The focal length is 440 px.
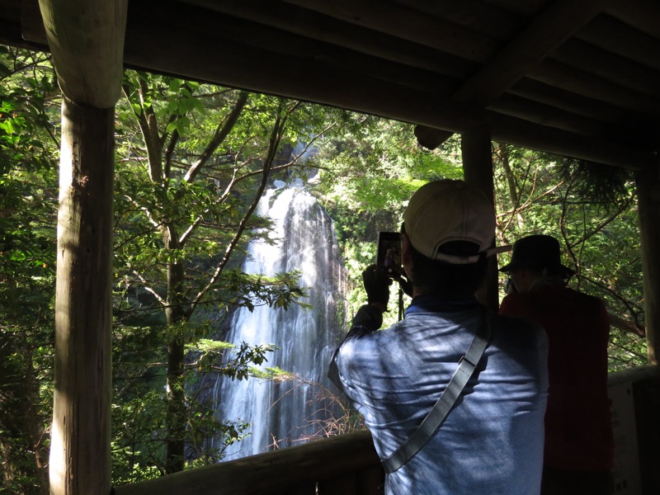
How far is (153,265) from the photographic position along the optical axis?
4.56 m

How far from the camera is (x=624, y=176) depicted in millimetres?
3738

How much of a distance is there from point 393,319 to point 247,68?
910 centimetres

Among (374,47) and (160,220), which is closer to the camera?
(374,47)

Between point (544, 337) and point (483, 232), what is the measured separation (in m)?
0.30

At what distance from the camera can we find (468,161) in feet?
8.21

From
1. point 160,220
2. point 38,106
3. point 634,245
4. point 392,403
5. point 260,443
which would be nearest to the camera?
point 392,403

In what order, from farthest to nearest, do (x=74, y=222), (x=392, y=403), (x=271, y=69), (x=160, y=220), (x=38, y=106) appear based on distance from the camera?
(x=160, y=220) → (x=38, y=106) → (x=271, y=69) → (x=74, y=222) → (x=392, y=403)

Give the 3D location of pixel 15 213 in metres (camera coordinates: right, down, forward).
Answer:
(-2.57, -0.28, 3.62)

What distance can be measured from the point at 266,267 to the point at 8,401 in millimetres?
10942

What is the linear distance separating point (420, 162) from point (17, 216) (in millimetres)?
6470

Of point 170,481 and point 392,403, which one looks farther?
point 170,481

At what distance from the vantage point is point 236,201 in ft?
14.9

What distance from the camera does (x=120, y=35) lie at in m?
1.07

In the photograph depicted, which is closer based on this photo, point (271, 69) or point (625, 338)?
point (271, 69)

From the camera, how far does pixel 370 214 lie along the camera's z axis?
48.9ft

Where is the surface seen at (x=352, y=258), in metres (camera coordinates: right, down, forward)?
(0.75, 0.37, 14.67)

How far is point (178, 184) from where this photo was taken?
15.2ft

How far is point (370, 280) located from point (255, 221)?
18.0 feet

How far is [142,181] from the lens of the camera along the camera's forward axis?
389cm

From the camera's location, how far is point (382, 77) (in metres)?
2.28

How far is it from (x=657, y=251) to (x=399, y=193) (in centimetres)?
555

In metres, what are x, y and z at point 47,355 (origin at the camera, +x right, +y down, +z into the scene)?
(-2.52, 0.96, 3.95)
